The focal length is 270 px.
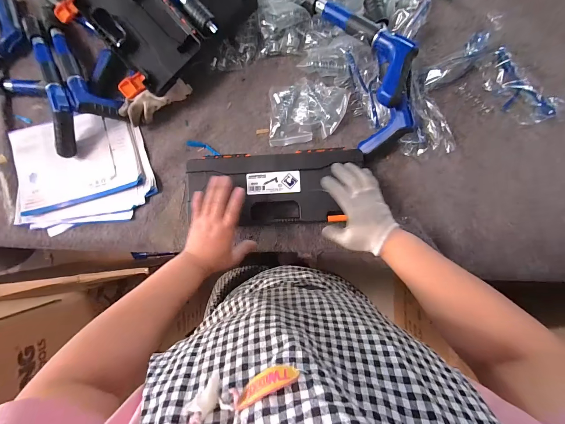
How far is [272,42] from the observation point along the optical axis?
0.565m

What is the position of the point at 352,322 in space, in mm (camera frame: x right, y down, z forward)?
(65, 103, 253)

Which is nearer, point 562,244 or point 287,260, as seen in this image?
point 562,244

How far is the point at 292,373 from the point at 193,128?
52.6 cm

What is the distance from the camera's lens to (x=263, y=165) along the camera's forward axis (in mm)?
521

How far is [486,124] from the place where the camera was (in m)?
0.564

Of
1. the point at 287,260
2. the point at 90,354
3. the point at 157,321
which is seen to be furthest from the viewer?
the point at 287,260

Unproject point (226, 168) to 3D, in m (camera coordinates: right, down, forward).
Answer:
(-0.110, -0.085, 0.525)

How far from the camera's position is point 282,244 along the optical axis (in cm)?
55.1

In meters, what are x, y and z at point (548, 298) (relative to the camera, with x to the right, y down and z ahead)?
(0.779, 0.252, 0.815)

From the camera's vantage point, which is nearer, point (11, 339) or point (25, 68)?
point (11, 339)

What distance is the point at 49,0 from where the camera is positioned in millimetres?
572

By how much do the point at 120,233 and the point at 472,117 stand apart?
0.773 m

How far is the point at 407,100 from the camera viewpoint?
51.9 cm

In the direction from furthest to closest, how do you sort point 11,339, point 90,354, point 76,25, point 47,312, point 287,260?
point 287,260 → point 76,25 → point 47,312 → point 11,339 → point 90,354

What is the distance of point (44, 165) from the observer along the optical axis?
57.6cm

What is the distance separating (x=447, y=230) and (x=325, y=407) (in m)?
0.502

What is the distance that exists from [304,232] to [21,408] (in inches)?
17.49

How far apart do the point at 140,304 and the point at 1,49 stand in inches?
26.95

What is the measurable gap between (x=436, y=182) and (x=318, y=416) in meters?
0.526

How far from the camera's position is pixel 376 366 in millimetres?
212

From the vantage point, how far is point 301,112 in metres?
0.550

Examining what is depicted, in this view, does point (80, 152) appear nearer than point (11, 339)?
No
